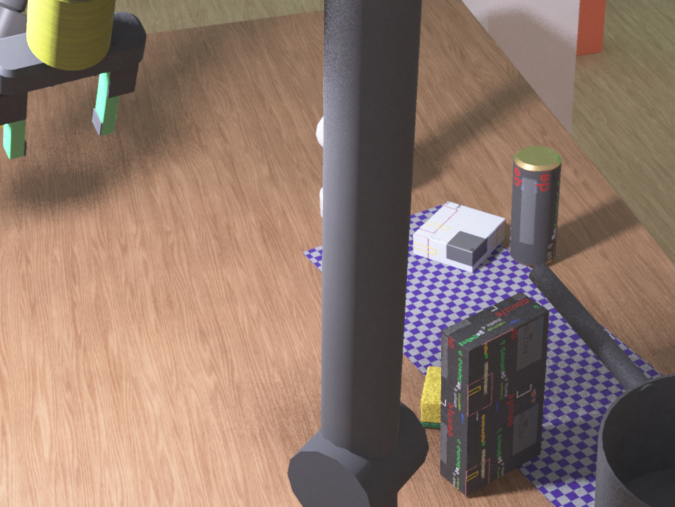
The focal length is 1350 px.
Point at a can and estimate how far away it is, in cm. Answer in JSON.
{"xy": [535, 205], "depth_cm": 150.5}
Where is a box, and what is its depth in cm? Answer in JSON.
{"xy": [492, 391], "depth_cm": 120.2}
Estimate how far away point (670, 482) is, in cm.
125.1
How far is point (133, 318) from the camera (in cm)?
150.6
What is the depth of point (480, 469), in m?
1.25
